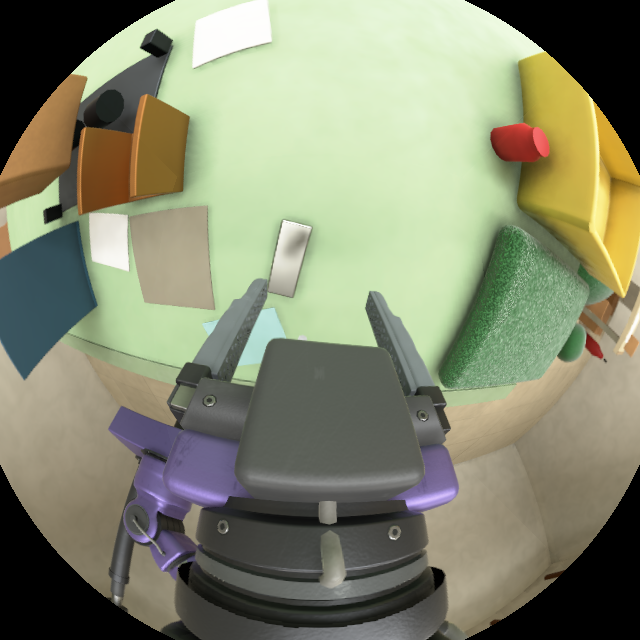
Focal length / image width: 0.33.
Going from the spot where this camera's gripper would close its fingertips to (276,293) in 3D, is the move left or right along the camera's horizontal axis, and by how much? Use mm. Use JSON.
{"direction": "left", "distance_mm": 50}

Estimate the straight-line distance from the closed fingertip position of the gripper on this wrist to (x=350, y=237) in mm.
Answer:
94

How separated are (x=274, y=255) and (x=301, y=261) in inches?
1.22

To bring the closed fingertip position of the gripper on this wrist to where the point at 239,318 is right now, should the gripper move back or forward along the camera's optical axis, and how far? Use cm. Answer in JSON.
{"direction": "back", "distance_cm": 5.7}

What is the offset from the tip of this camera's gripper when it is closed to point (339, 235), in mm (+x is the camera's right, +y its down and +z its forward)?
(23, -71, 51)

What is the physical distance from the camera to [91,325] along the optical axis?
28.9 centimetres

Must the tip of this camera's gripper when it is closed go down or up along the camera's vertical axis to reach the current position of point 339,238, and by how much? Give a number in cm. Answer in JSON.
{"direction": "up", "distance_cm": 6.9}

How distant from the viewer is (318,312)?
0.272 m

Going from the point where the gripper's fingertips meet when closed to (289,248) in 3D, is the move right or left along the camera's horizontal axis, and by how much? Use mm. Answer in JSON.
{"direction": "left", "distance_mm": 31}

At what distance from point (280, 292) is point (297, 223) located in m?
0.084

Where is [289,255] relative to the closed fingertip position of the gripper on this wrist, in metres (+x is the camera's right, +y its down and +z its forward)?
(-0.032, -0.050, 0.056)

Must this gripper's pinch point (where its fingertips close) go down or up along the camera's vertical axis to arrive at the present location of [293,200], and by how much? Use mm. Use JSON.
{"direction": "up", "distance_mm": 105}

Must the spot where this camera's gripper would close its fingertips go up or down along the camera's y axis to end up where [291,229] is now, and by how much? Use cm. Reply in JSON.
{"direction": "up", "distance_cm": 7.4}

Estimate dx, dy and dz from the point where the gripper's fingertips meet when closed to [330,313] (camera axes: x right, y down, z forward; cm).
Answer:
(1.5, 1.3, 10.5)

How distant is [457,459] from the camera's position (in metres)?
3.065

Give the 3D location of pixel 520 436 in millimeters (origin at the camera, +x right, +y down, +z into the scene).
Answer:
(5375, 3123, 3192)

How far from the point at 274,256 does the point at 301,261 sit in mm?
31

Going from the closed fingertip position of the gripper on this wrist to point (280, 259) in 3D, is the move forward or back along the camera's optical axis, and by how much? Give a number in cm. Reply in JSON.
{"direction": "forward", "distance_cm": 5.8}

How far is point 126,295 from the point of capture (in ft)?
0.830

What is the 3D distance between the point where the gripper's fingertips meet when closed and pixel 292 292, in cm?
8.7
